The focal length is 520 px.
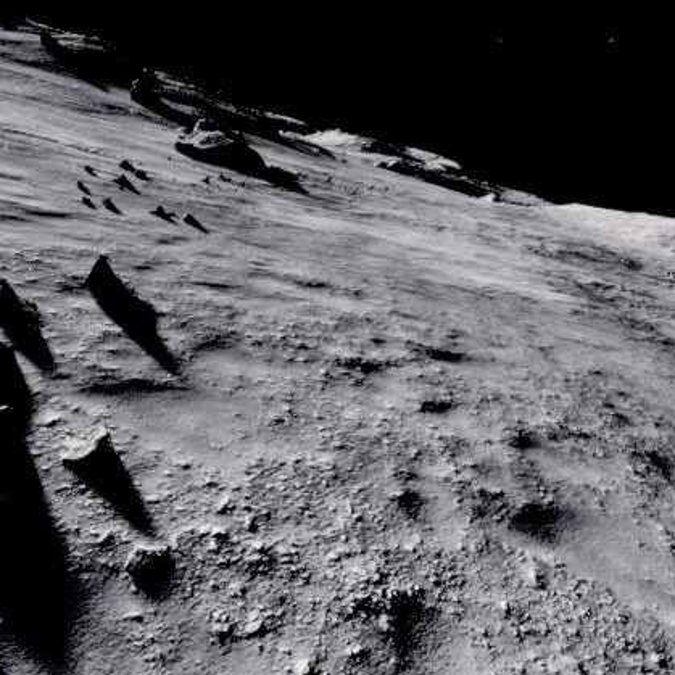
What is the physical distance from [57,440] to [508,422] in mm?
5662

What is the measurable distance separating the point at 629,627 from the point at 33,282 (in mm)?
7104

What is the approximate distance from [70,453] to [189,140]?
1361 inches

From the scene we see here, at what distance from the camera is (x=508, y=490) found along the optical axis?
18.7 feet

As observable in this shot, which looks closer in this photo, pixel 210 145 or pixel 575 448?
pixel 575 448

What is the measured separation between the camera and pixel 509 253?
1118 inches

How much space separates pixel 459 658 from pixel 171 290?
19.9 feet

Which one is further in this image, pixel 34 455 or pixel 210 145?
pixel 210 145

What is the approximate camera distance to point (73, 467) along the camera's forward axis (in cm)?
369

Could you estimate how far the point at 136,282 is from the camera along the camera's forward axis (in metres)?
7.58

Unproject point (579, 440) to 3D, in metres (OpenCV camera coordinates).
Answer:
(3.21, 1.36, 7.63)

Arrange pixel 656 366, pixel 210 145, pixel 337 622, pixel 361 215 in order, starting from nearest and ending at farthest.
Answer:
pixel 337 622 → pixel 656 366 → pixel 361 215 → pixel 210 145

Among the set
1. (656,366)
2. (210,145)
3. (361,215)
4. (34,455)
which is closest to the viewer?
(34,455)

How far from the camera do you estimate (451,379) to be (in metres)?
8.23

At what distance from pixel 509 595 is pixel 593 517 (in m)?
2.04

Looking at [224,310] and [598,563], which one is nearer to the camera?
[598,563]

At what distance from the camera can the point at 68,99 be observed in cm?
4241

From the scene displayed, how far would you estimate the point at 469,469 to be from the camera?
582 cm

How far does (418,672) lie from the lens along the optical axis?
10.7ft

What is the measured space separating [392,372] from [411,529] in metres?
3.32

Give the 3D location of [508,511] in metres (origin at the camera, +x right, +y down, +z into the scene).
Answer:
(1.58, 1.63, 5.33)

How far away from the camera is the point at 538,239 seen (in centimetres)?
4311

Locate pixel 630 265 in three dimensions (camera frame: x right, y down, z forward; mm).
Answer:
(22472, -5875, 43243)
